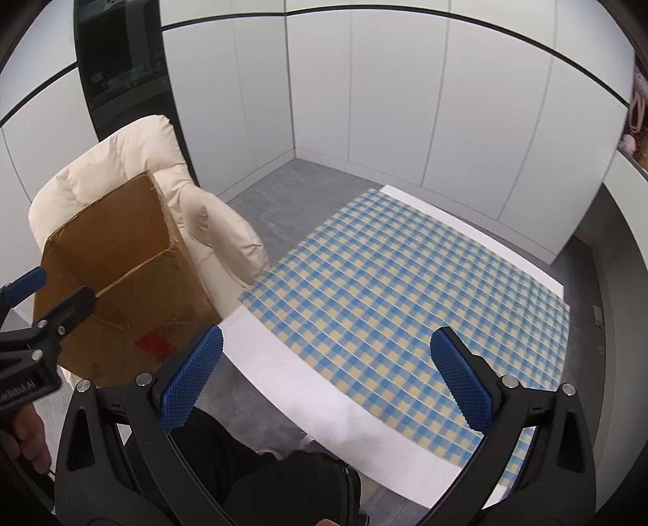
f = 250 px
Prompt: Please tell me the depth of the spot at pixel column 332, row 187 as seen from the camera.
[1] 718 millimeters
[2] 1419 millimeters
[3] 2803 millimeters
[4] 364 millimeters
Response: 2

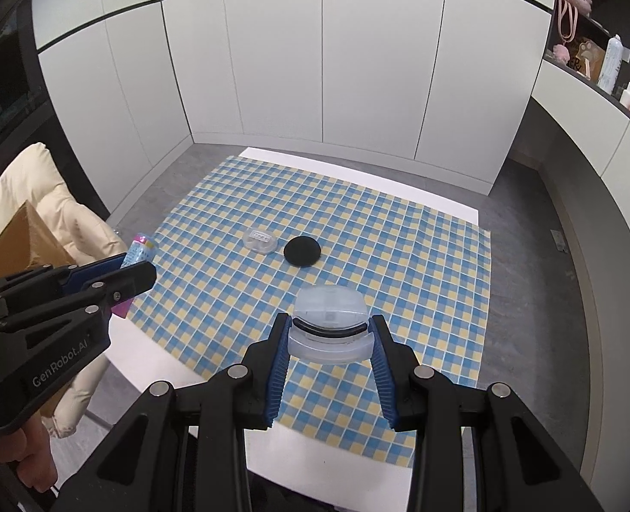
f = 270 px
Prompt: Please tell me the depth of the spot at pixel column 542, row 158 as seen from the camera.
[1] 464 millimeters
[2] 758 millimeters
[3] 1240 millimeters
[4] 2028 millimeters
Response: 3

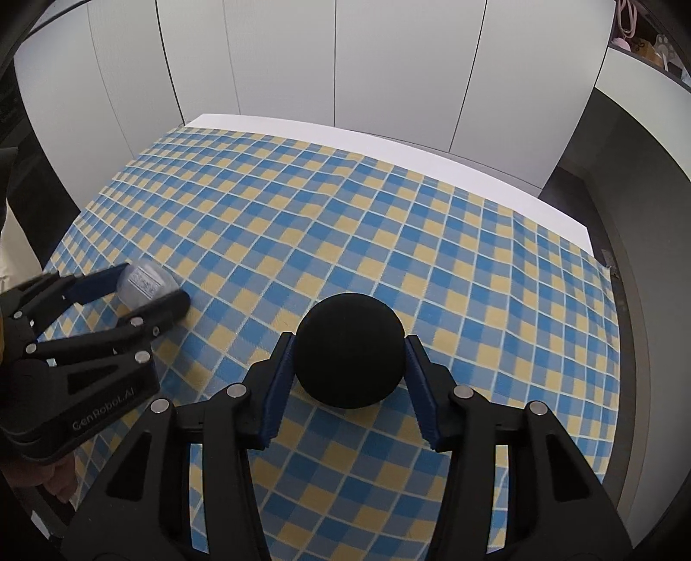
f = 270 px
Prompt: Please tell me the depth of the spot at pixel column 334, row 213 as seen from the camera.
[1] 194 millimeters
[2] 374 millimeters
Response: 1

